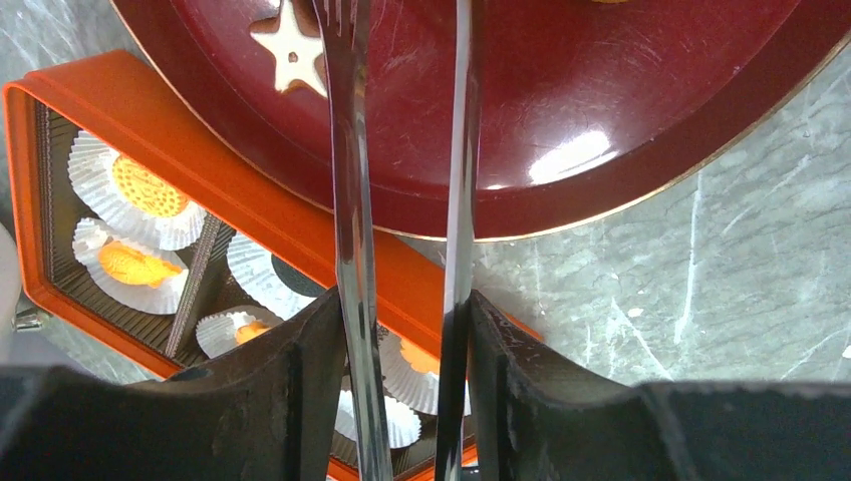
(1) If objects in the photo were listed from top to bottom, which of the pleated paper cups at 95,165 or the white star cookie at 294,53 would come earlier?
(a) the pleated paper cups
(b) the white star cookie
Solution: (b)
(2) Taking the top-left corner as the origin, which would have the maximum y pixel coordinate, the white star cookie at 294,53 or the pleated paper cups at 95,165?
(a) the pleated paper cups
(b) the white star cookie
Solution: (a)
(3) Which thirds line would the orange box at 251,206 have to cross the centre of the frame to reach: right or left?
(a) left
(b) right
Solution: (b)
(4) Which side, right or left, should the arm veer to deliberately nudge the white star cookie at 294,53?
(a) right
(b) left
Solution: (b)
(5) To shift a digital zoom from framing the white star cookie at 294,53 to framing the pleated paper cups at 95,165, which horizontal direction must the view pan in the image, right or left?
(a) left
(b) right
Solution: (a)
